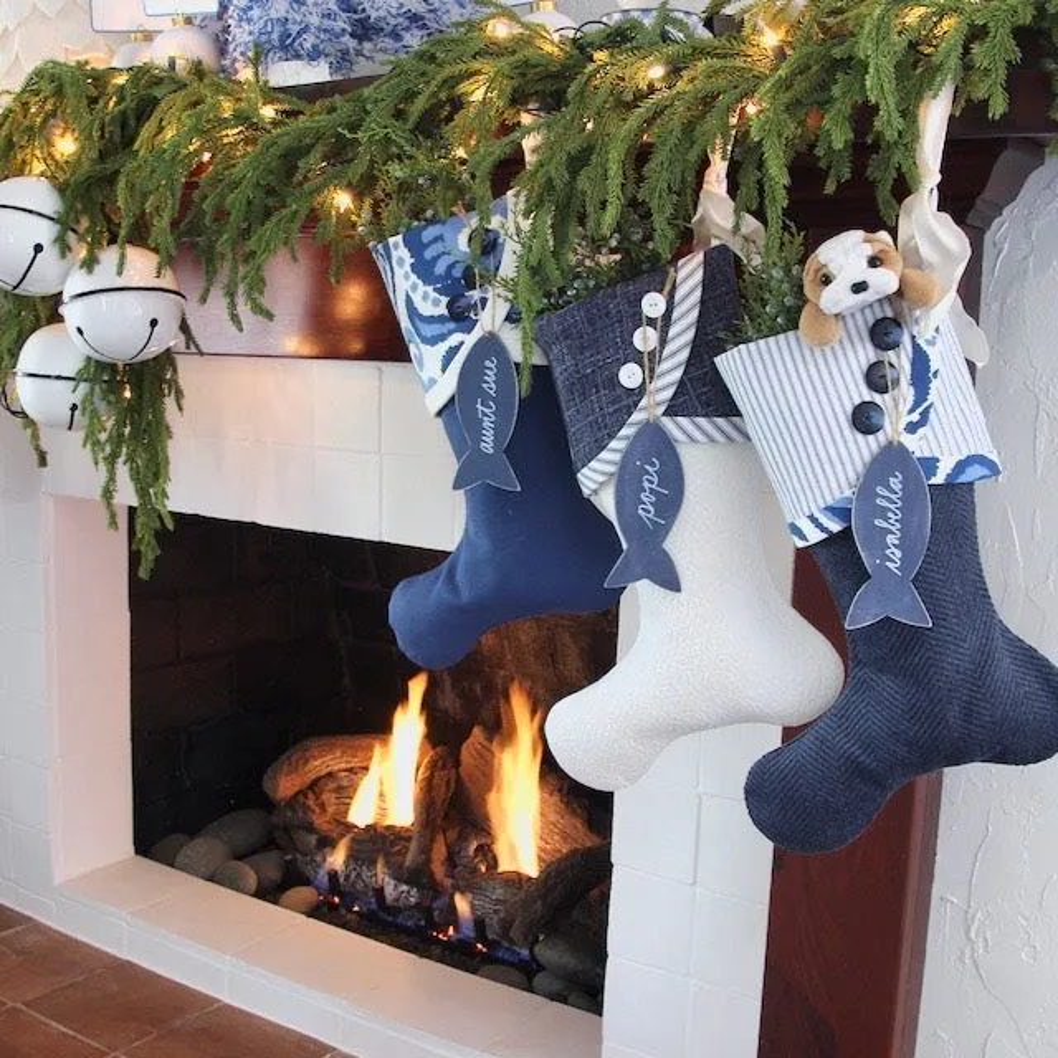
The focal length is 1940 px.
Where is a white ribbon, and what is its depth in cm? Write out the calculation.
Location: (936, 232)
Edge pixels: (923, 100), (969, 357)
Size in pixels = √((969 - 923)² + (357 - 100)²) = 261 px
True size ≈ 22.2 cm
Distance = focal length × true size / size in pixels = 1940 × 22.2 / 261 = 165.0 cm
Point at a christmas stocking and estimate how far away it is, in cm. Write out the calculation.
Location: (708, 536)
Edge pixels: (648, 278), (698, 729)
Size in pixels = √((698 - 648)² + (729 - 278)²) = 454 px
True size ≈ 41.3 cm
Distance = focal length × true size / size in pixels = 1940 × 41.3 / 454 = 176.5 cm
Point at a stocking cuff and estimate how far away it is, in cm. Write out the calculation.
Location: (855, 415)
Edge pixels: (746, 422), (977, 405)
Size in pixels = √((977 - 746)² + (422 - 405)²) = 232 px
True size ≈ 19.8 cm
Distance = focal length × true size / size in pixels = 1940 × 19.8 / 232 = 165.6 cm
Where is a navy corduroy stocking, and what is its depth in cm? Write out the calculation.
Location: (513, 546)
Edge pixels: (433, 668), (556, 397)
Size in pixels = √((556 - 433)² + (668 - 397)²) = 298 px
True size ≈ 29.7 cm
Distance = focal length × true size / size in pixels = 1940 × 29.7 / 298 = 193.3 cm
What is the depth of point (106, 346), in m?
2.23
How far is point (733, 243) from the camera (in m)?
1.79
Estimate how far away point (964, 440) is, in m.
1.66
